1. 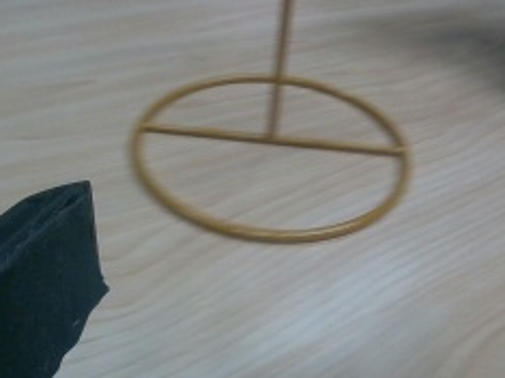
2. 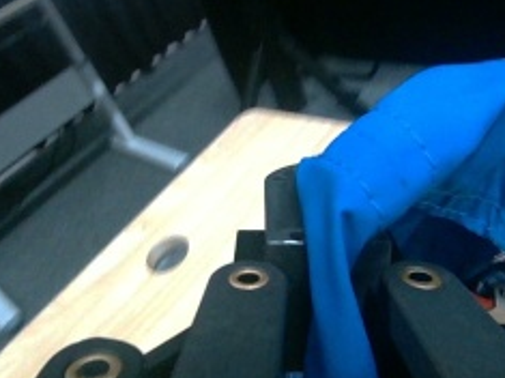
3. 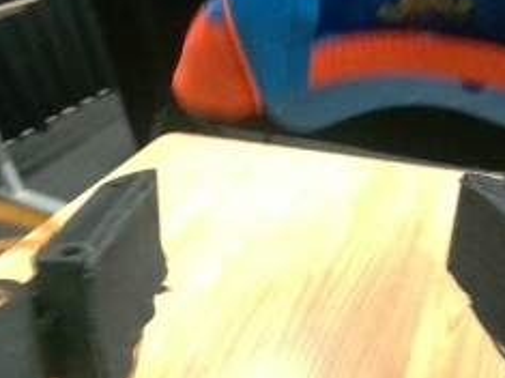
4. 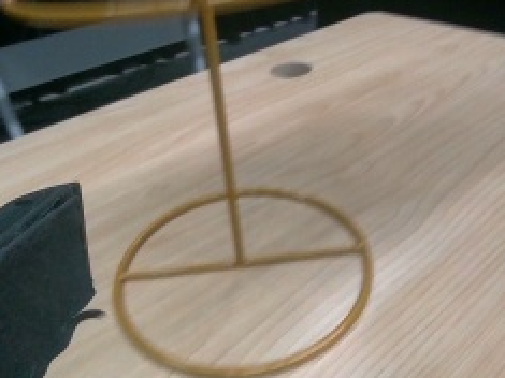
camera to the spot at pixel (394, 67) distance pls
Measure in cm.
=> 54.0 cm
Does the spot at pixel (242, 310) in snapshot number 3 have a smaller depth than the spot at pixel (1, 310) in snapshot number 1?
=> No
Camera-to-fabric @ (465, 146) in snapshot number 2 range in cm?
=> 8.3 cm
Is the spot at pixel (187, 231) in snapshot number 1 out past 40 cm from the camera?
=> No
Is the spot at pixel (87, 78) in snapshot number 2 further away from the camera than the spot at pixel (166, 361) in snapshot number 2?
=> Yes
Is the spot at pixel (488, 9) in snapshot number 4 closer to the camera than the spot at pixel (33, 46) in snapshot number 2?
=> Yes
